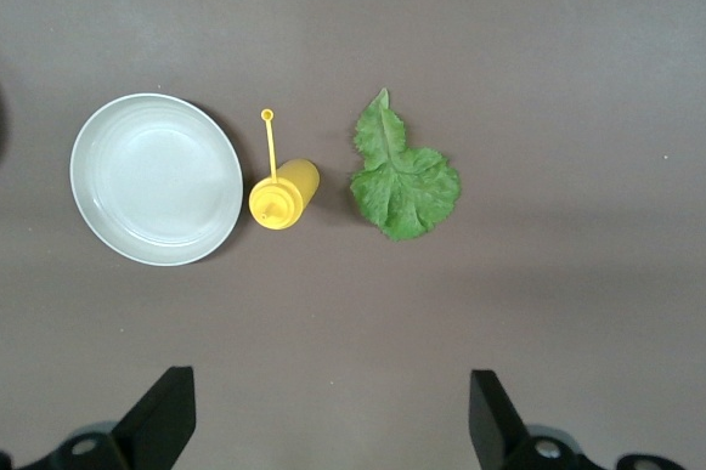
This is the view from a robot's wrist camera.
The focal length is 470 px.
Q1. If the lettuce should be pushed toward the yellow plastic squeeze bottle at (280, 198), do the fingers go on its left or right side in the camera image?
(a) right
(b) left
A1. a

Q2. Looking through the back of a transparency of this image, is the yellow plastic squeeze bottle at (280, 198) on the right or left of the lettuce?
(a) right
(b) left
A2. a

